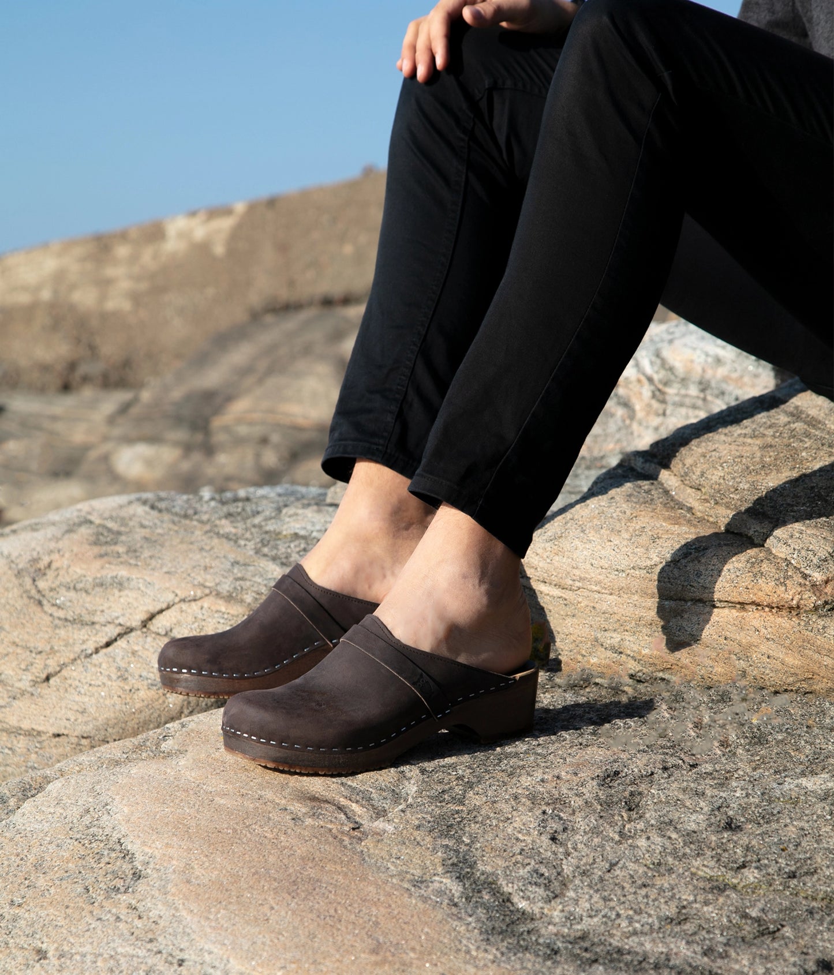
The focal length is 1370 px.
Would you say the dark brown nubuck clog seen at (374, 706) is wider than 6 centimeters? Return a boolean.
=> True
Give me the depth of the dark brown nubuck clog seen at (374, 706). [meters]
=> 1.110 meters.
